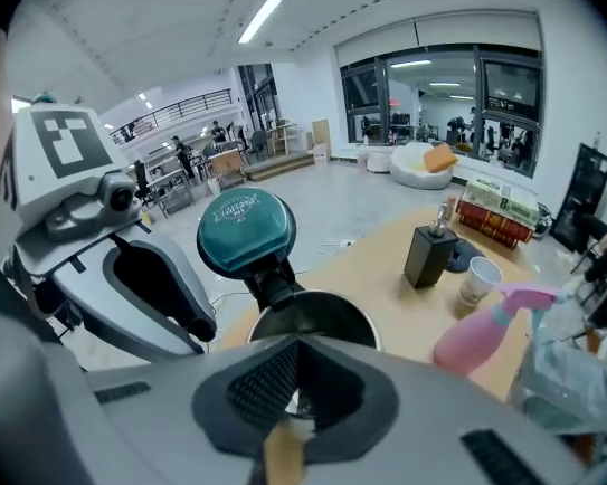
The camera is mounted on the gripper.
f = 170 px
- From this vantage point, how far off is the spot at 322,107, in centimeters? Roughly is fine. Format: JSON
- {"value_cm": 329}
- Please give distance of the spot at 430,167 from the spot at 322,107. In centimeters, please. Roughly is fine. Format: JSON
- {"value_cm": 281}
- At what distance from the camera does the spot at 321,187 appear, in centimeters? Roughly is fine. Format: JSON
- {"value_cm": 243}
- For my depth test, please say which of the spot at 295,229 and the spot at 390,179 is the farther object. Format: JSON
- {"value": "spot at 390,179"}
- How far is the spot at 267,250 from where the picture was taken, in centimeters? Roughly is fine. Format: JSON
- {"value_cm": 14}
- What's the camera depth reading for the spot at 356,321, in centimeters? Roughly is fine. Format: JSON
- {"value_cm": 12}
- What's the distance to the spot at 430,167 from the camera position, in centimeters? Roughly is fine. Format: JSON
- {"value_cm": 180}
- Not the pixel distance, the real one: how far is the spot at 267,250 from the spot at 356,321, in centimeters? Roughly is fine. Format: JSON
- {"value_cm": 9}
